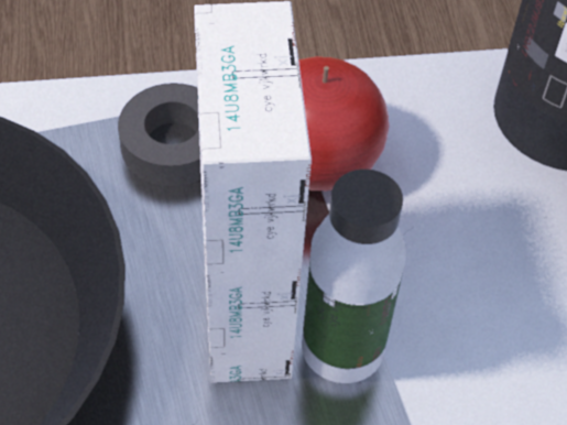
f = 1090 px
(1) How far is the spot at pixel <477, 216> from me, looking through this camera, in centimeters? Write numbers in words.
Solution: sixty-one centimetres
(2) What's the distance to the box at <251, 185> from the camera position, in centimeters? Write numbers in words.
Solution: forty-two centimetres
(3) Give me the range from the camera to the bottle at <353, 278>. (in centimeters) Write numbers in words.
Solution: forty-seven centimetres
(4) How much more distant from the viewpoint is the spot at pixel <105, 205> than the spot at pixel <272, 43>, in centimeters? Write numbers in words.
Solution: eleven centimetres
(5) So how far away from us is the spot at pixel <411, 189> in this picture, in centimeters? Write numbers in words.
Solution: sixty-two centimetres
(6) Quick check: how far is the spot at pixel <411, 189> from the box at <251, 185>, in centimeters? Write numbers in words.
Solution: twenty-two centimetres
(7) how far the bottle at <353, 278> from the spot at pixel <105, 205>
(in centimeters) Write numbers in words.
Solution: fifteen centimetres
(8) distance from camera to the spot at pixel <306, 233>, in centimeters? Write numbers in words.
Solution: sixty centimetres
